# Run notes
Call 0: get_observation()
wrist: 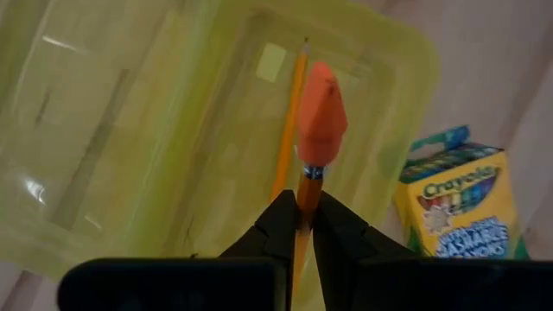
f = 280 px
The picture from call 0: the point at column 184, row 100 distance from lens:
7.5 in.
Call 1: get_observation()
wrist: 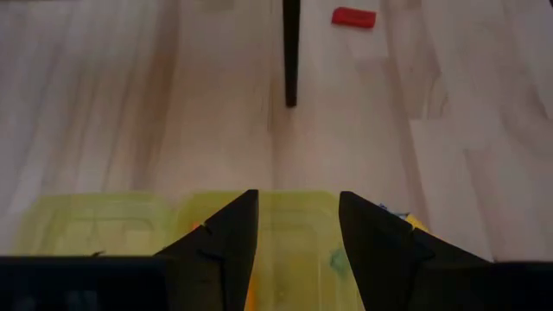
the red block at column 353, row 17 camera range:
13.0 in.
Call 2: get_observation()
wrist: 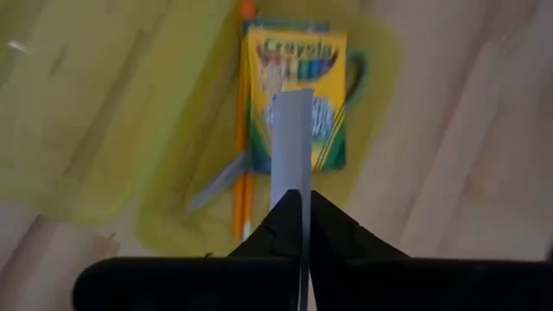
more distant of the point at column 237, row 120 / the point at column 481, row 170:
The point at column 481, row 170.
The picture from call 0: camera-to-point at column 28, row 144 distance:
7.2 in.
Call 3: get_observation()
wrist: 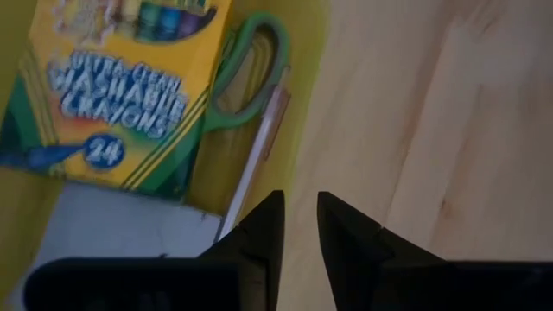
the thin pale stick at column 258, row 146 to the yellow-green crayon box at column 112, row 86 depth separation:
2.2 in.
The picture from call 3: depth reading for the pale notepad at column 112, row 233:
5.5 in.
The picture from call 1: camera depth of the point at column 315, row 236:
9.5 in.
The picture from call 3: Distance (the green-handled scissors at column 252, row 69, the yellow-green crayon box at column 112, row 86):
3.1 in.
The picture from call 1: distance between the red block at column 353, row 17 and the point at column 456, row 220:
9.7 in.
